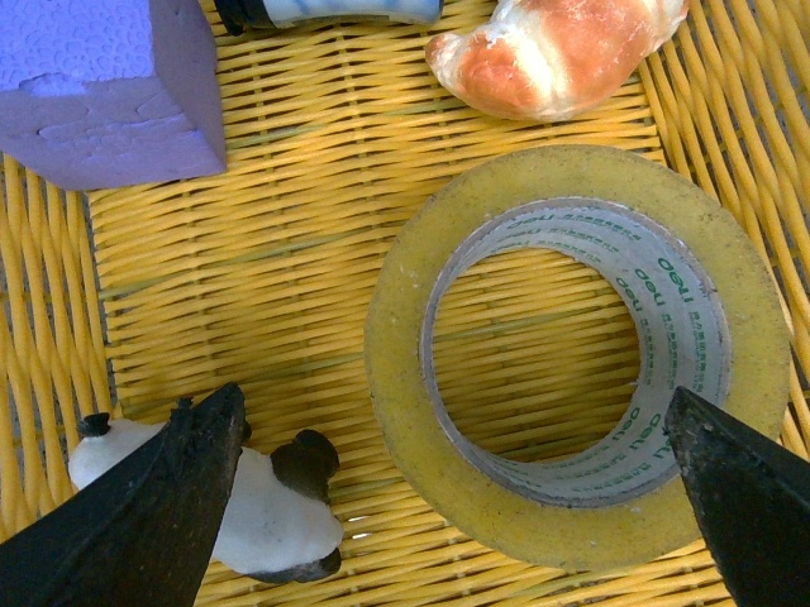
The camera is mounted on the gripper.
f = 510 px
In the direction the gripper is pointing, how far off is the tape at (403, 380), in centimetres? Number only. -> 2.5
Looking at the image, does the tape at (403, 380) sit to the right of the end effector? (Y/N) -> N
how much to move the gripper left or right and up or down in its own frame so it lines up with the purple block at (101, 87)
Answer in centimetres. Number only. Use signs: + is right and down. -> (-8.8, -5.2)
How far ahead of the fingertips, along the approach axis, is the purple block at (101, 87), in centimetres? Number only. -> 6.1
